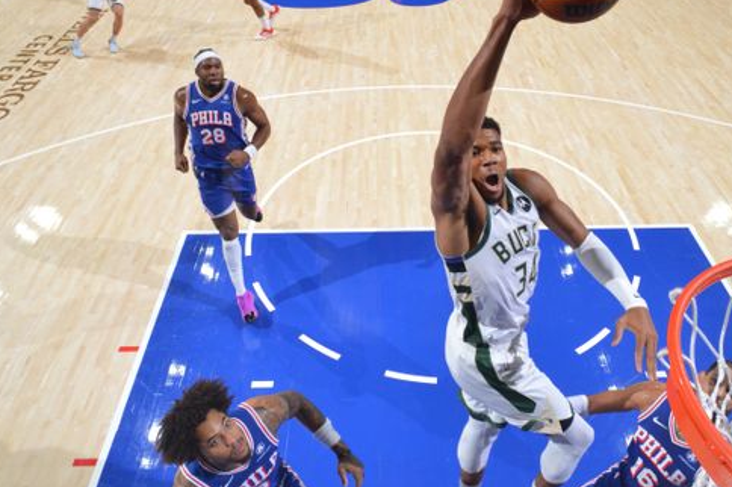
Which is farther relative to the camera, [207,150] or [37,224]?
[37,224]

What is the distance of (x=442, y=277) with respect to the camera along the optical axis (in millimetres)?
5464

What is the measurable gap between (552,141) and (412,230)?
7.84ft

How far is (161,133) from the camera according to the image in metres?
7.61

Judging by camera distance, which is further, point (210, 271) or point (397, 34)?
point (397, 34)

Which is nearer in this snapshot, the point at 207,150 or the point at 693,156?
the point at 207,150

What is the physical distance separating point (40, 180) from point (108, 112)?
1.49m

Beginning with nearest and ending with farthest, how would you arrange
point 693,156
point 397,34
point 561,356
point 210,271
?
point 561,356
point 210,271
point 693,156
point 397,34

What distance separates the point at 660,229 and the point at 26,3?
10794 millimetres

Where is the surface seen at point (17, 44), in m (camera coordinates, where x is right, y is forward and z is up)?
(-5.06, 9.90, 2.90)

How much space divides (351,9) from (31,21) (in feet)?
16.6

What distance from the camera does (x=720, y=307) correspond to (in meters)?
4.94

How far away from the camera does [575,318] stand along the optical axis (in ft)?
16.3

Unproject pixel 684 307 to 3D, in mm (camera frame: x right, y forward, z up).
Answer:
(1181, 2226, -238)

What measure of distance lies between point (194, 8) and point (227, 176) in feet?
23.8

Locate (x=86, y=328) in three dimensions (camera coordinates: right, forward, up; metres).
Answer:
(-2.19, 5.22, -0.69)

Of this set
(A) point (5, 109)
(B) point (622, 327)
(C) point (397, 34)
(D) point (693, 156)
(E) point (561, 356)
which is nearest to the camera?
(B) point (622, 327)

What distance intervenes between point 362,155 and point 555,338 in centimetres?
331

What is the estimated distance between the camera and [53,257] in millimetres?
5937

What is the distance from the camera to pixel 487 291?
264 centimetres

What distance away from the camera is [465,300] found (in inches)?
106

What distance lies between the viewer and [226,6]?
36.2ft

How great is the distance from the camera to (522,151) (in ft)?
23.1
